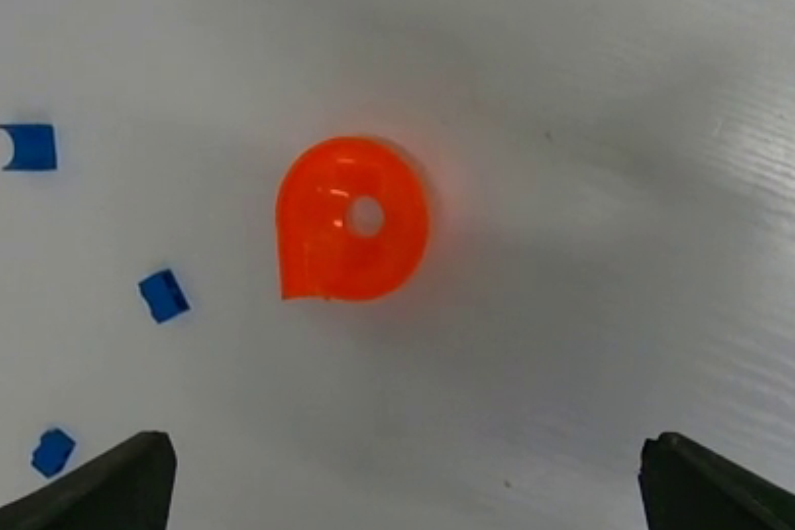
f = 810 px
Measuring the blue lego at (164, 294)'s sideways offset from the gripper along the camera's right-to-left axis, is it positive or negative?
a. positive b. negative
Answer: a. positive
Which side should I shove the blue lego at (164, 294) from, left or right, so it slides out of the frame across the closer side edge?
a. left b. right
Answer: b. right
